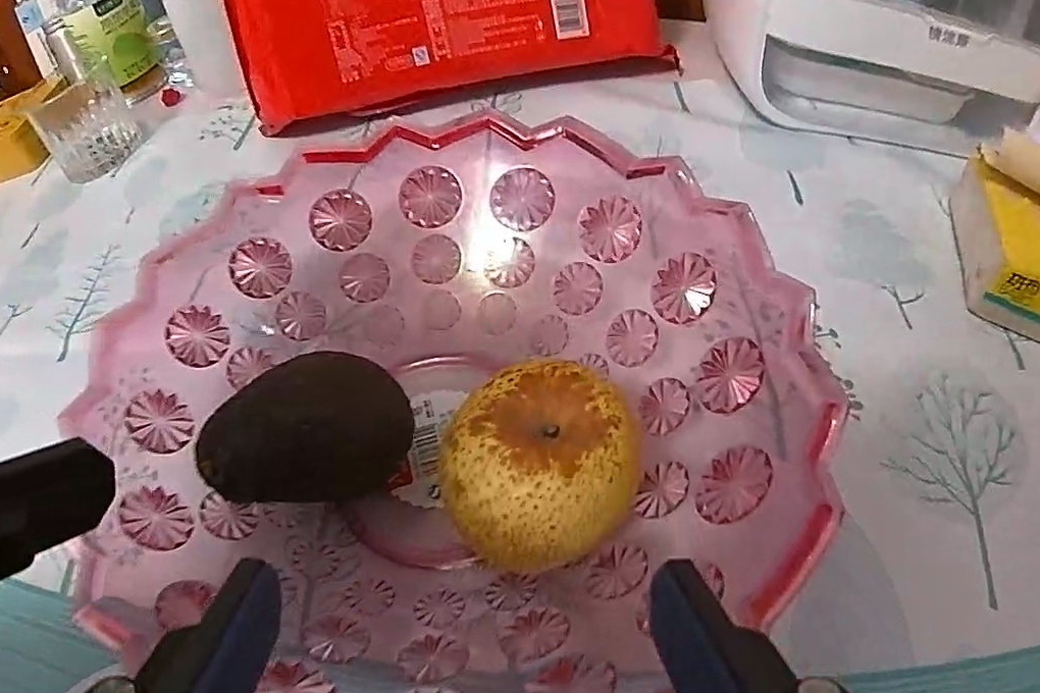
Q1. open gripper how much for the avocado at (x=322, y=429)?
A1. about 5.3 centimeters

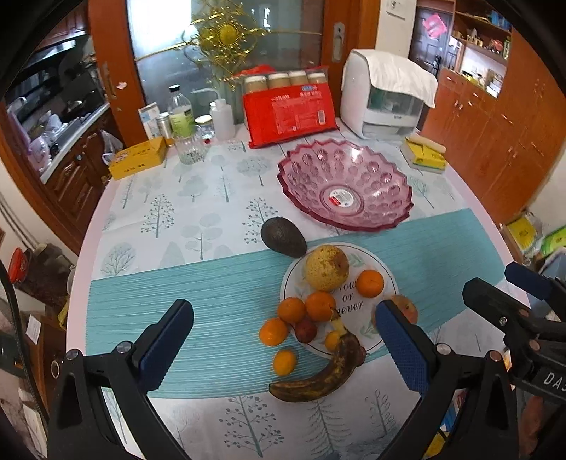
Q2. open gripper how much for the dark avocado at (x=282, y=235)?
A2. about 5.4 centimeters

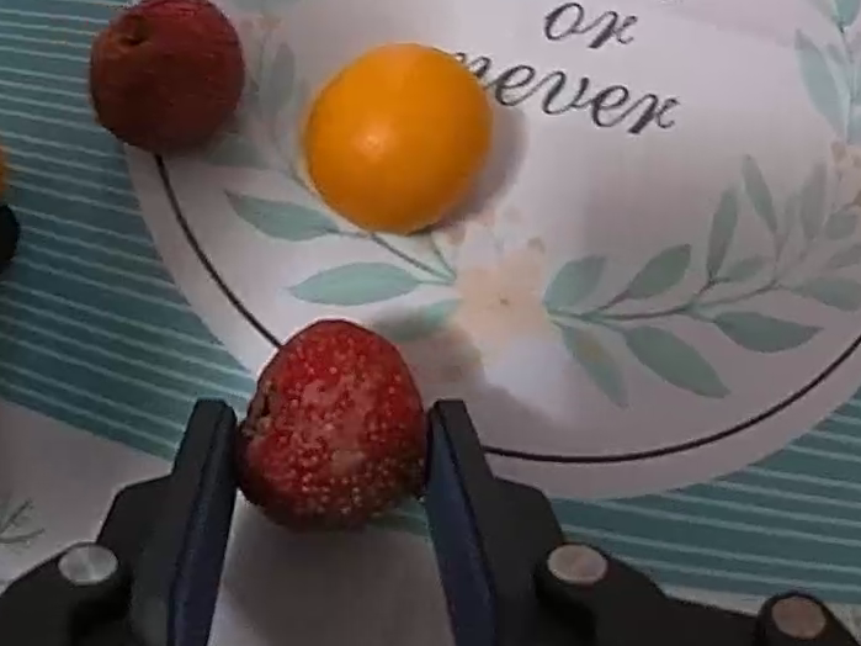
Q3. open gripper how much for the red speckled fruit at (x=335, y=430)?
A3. about 2.7 centimeters

